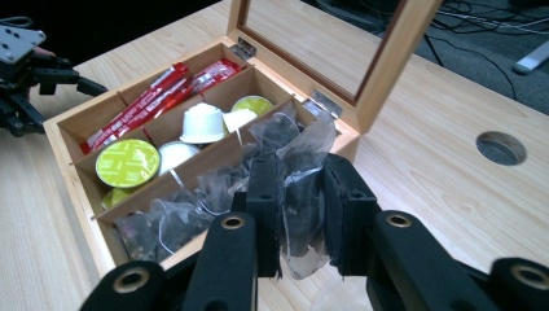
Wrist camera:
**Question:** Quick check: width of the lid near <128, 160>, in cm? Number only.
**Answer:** 5.3

